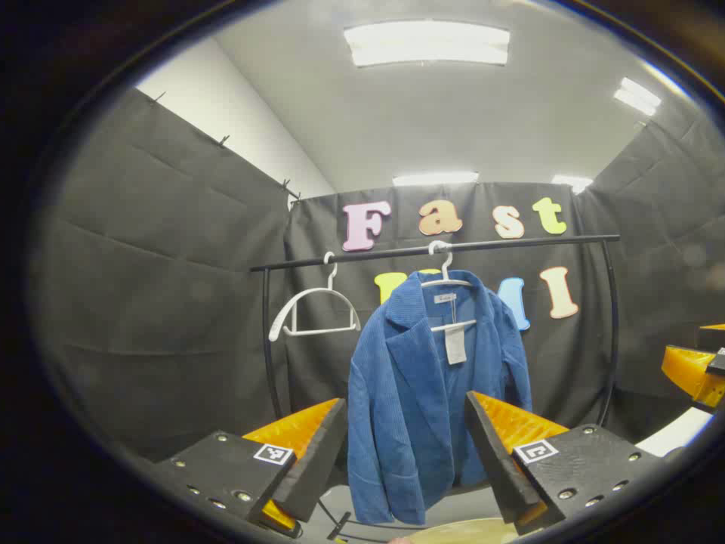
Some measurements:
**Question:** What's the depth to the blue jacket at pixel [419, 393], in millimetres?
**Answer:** Roughly 346 mm.

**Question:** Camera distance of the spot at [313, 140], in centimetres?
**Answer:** Roughly 238.3 cm.

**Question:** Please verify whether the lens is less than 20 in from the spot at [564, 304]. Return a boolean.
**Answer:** False

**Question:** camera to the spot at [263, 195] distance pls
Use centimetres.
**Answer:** Roughly 122.9 cm.

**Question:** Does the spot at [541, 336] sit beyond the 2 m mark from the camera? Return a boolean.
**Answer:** False

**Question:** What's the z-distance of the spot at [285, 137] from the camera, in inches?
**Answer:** Roughly 81.6 in.

